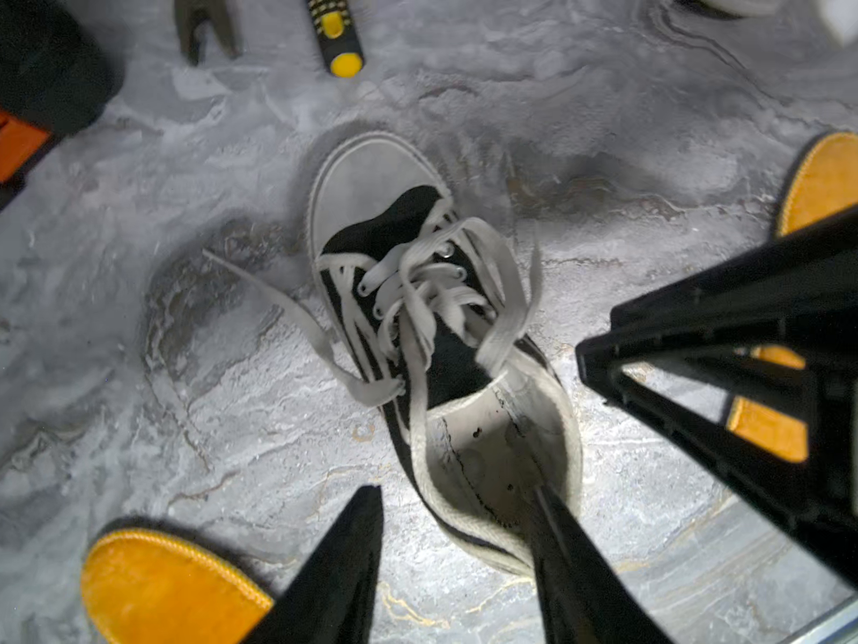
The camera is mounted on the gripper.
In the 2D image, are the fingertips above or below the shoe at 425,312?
below
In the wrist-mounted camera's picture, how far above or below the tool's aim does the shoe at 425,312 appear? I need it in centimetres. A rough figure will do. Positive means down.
-2
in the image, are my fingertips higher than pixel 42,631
yes
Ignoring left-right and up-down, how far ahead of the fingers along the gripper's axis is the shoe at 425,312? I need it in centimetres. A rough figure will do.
6
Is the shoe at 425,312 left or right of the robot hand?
left
